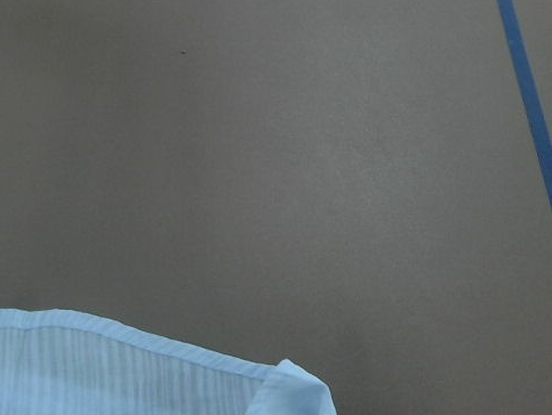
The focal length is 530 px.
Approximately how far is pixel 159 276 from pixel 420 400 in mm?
146

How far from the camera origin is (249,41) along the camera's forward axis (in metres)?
0.347

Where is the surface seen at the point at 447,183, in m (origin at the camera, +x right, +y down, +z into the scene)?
(0.098, -0.014, 0.304)

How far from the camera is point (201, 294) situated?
279mm

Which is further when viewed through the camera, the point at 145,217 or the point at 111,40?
the point at 111,40

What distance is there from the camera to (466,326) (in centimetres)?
27.1

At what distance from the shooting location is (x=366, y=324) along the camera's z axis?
27.2cm

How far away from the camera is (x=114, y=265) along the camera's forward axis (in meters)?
0.286

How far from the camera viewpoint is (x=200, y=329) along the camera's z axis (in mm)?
272

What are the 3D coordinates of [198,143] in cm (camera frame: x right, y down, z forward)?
(-4.7, -3.9, 31.7)

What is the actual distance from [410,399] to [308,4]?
0.257 meters

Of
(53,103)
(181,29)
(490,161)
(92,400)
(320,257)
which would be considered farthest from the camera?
(181,29)

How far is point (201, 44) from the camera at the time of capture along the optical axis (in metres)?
0.347

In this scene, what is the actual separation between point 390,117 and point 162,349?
188mm

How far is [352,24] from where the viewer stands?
1.153ft

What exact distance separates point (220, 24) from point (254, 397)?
23.7 centimetres

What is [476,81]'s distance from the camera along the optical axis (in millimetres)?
332

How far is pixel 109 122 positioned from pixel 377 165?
16.5cm

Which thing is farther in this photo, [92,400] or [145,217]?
[145,217]

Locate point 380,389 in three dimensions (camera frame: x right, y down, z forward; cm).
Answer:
(5.1, 8.9, 26.0)

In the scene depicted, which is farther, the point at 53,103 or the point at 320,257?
the point at 53,103

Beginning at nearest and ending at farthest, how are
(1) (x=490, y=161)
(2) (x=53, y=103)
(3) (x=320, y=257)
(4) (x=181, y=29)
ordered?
(3) (x=320, y=257), (1) (x=490, y=161), (2) (x=53, y=103), (4) (x=181, y=29)

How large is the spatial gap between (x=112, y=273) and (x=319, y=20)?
0.211 meters
